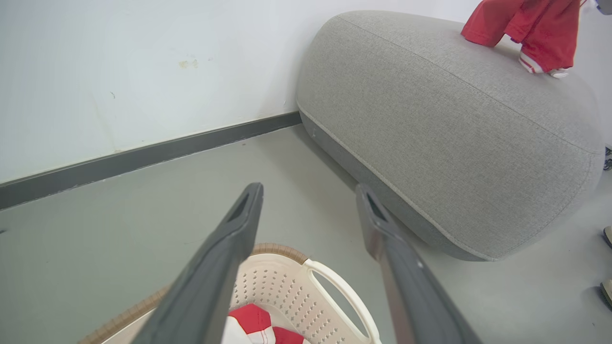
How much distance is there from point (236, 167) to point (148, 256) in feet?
0.80

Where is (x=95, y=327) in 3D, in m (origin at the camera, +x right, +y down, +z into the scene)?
(-0.277, 0.189, 0.282)

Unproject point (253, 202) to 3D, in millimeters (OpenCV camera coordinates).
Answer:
(-22, 8, 95)

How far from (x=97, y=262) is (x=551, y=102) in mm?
702

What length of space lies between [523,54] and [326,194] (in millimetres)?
428

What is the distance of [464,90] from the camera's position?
0.32 meters

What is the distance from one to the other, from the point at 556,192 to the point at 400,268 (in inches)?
14.28

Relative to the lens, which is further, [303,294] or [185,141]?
[185,141]

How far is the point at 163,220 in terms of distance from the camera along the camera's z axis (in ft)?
1.32

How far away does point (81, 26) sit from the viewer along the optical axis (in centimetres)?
27.5

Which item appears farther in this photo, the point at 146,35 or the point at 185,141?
the point at 185,141

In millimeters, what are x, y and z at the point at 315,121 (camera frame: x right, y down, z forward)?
(21, -144, 527)

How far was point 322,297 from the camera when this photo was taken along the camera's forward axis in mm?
271

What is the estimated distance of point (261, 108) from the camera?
22.35 inches

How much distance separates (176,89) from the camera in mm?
409

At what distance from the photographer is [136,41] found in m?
0.32

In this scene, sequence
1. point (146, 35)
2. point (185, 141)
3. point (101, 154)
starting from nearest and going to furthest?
1. point (146, 35)
2. point (101, 154)
3. point (185, 141)

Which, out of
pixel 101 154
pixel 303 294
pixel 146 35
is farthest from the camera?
pixel 101 154

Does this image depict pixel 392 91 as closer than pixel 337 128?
Yes

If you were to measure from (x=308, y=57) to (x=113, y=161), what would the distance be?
43.8 cm

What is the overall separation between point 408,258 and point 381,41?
0.42 metres

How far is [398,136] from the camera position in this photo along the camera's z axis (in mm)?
394

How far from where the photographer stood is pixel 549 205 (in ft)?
0.96
